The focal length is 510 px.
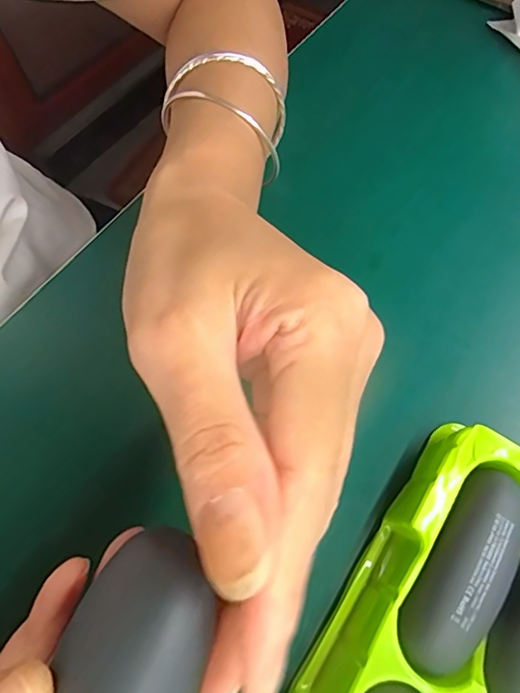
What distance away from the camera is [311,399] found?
0.405 feet

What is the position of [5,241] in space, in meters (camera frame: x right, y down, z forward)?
(-0.161, -0.071, 0.340)

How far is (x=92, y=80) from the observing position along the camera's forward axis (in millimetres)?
1148

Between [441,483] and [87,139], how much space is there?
4.058 ft

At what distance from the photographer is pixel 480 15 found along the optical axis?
1.034 ft

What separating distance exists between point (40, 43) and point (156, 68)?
0.268 metres

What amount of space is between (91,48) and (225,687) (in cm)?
130.5

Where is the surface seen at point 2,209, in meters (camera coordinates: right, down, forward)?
(-0.165, -0.092, 0.340)

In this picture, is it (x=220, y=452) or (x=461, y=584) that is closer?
(x=220, y=452)

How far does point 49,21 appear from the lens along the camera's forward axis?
1.099 meters

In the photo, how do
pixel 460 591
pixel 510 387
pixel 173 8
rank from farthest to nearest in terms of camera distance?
pixel 173 8 → pixel 510 387 → pixel 460 591

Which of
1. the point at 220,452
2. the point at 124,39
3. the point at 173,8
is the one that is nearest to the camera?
the point at 220,452

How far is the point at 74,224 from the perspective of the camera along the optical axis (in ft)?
1.359

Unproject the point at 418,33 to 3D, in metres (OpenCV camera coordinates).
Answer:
(0.117, -0.232, 0.334)

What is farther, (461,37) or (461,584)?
(461,37)

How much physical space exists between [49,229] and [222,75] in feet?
0.698

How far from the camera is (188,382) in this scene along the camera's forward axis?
0.417ft

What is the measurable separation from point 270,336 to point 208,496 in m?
0.040

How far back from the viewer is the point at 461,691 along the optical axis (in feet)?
0.550

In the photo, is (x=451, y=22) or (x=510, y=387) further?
(x=451, y=22)

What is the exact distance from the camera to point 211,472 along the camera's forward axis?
119 millimetres

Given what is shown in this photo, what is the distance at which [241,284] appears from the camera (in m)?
0.135
